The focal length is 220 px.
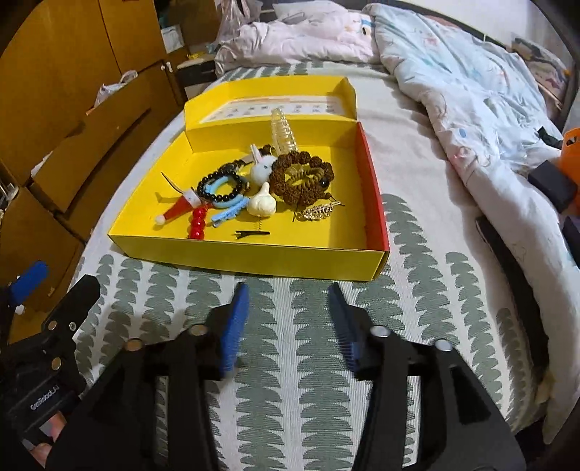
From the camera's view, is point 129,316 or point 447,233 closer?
point 129,316

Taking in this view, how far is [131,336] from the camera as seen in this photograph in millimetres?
209

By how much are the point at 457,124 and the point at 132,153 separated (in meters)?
1.351

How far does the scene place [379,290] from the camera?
211mm

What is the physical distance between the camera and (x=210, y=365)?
2.53 inches

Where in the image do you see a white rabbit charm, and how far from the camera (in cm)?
[263,165], 27.5 cm

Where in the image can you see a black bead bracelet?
(221,188)

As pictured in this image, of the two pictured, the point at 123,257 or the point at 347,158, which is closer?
the point at 123,257

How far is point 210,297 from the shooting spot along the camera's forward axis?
9.37 inches

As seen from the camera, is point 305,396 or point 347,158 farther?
point 347,158

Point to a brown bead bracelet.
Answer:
(303, 179)

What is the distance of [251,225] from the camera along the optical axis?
271 mm

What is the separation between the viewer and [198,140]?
0.389 meters

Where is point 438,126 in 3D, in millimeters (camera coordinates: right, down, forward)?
(312, -218, 346)

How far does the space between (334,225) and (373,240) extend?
0.057m

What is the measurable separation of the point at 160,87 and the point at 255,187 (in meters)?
1.523

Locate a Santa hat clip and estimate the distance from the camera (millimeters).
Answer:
(178, 208), 285 millimeters

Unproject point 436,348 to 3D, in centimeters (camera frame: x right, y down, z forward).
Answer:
(5.7, 4.3, 6.2)

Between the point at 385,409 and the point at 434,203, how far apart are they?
1.058 ft

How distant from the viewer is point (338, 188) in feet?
0.976

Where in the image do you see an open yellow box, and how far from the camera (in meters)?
(254, 255), 0.206 meters

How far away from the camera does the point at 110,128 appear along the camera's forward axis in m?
0.713

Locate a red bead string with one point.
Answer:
[198, 225]
